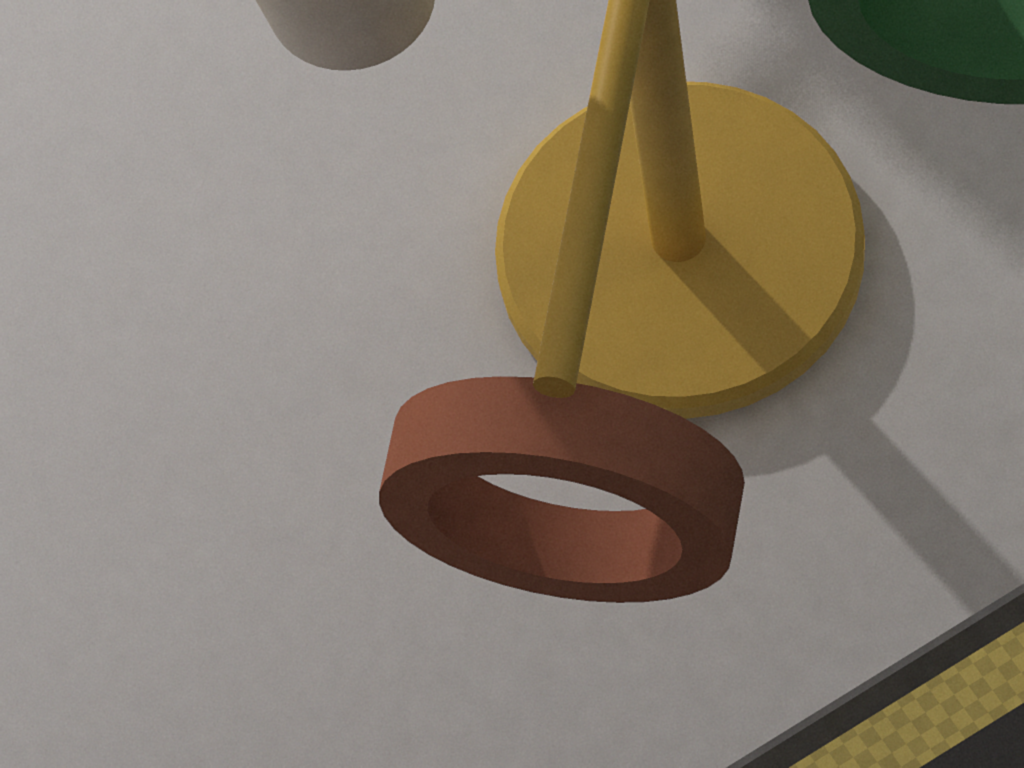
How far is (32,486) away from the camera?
1336 mm

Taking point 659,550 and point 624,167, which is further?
point 624,167

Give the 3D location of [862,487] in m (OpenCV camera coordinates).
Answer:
(0.116, 0.034, 1.304)

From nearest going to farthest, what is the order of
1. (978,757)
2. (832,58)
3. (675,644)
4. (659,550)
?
(978,757)
(659,550)
(675,644)
(832,58)

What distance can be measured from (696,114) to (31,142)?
0.24 metres

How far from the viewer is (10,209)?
138.4 cm

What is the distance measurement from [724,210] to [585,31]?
0.316 feet

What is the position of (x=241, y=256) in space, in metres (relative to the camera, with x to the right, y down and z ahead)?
(-0.094, -0.044, 1.367)

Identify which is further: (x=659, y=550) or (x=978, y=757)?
(x=659, y=550)

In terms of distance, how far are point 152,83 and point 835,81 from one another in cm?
24.3

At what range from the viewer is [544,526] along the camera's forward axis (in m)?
1.19

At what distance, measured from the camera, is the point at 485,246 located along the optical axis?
4.456ft

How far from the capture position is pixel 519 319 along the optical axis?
1330 millimetres

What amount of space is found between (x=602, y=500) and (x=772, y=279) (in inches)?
3.74

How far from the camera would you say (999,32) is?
111.6cm

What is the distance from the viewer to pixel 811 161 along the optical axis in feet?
4.41

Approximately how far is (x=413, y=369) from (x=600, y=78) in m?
0.22

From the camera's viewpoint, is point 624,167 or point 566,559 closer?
point 566,559

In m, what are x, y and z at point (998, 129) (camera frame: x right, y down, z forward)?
(0.168, -0.088, 1.358)

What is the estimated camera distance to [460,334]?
1.34 meters

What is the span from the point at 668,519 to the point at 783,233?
0.743 ft

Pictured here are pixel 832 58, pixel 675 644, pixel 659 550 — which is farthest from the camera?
pixel 832 58

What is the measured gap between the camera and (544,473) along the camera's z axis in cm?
111.7
